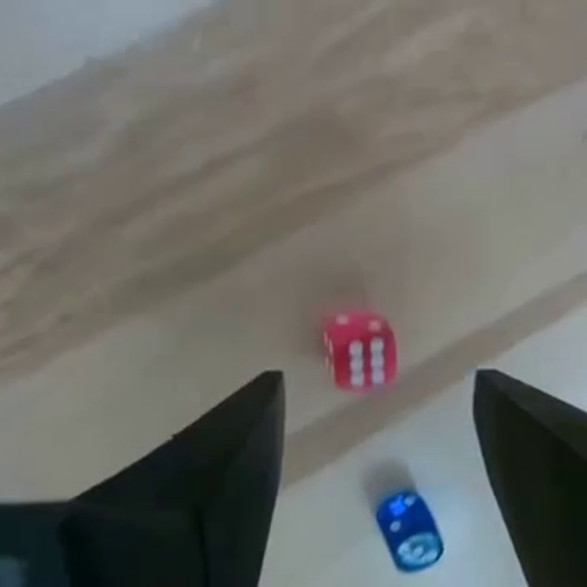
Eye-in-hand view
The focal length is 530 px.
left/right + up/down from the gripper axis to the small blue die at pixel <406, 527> It's 0.7 cm to the right and 4.5 cm down.
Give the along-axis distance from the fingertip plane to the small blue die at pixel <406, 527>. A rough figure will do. ~1 centimeter.
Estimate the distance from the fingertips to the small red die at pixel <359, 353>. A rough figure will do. ~1 centimeter.
